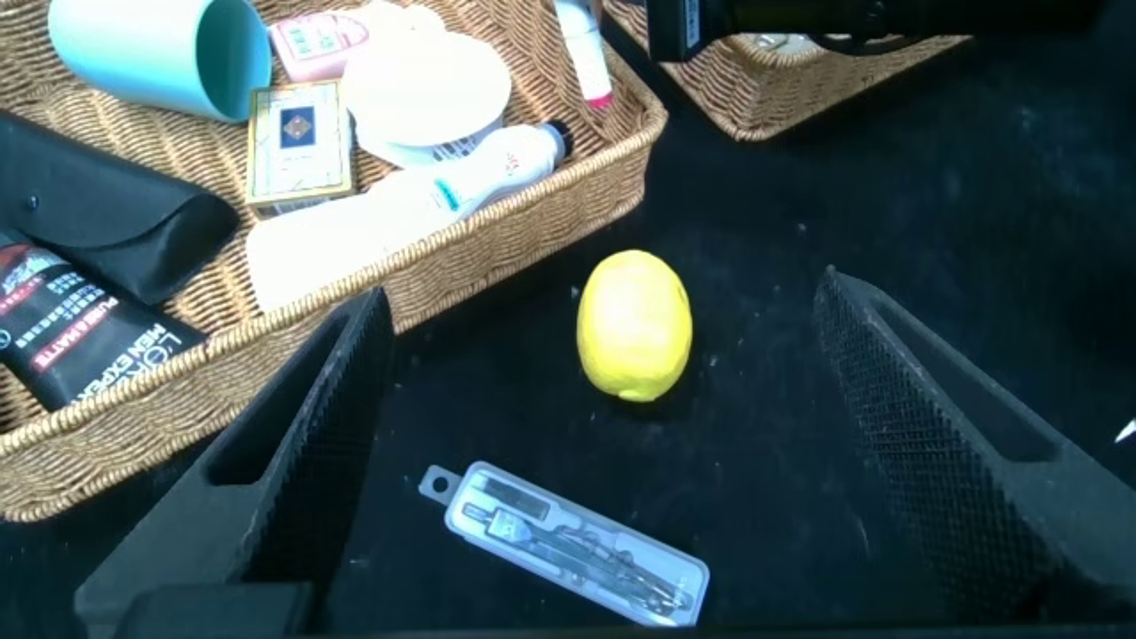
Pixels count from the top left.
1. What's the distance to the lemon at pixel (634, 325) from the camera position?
27.9 cm from the camera.
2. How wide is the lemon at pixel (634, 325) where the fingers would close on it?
About 5.8 cm, judging by the image.
